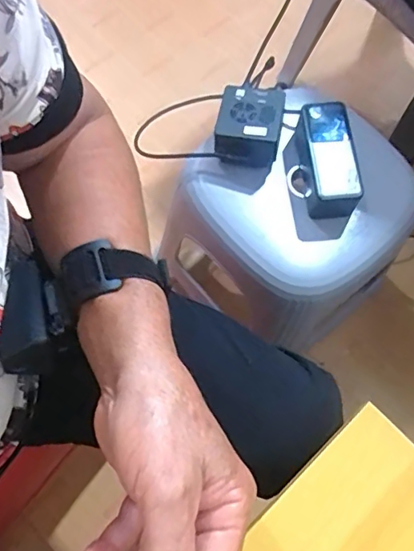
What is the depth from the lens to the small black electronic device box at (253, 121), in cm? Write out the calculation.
Opposite edges: (249, 85), (249, 167)
Physical size across the line of sight ≈ 10.0 cm
Size in pixels = 167 − 85 = 82 px
Focal length ≈ 510 px
Depth = focal length × physical size ÷ size in pixels = 510 × 10.0 ÷ 82 = 62.2 cm
